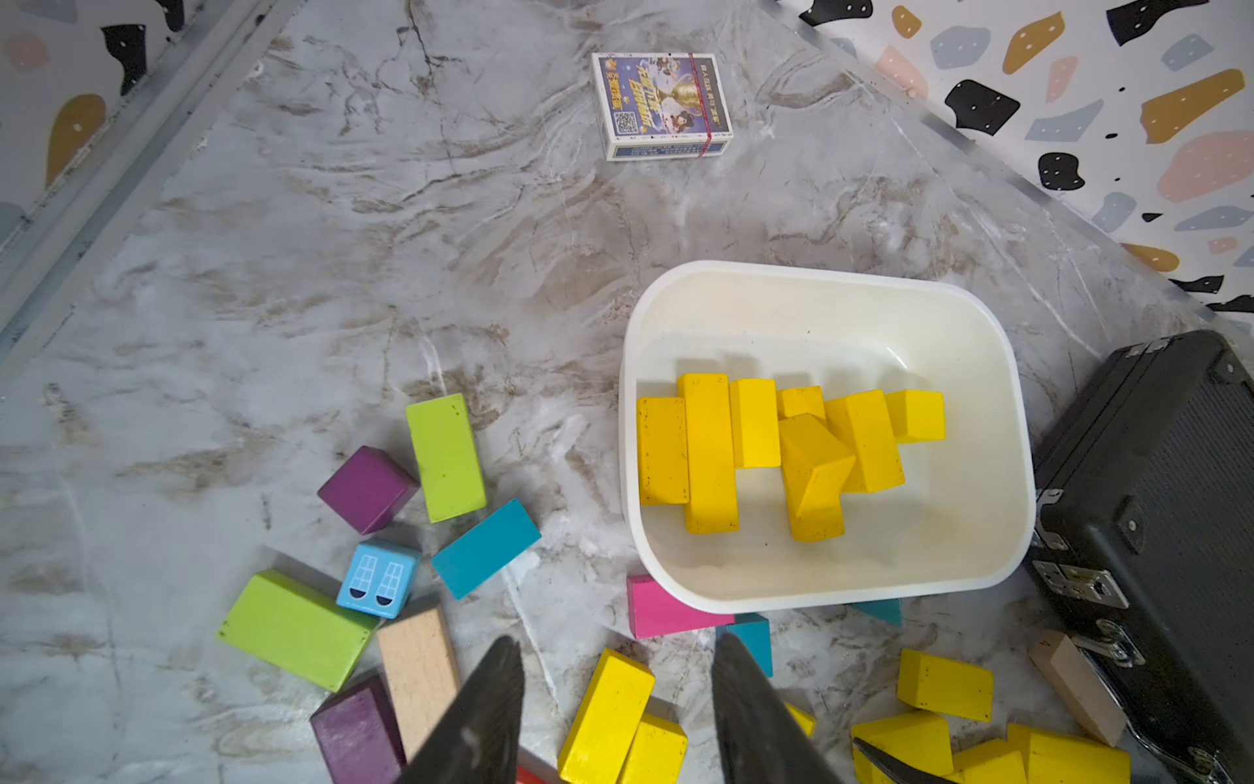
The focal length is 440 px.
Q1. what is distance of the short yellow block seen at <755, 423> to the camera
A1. 10.0 inches

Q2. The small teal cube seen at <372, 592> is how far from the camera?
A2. 8.3 inches

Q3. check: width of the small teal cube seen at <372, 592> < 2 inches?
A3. Yes

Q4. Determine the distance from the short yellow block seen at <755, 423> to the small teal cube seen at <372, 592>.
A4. 8.5 inches

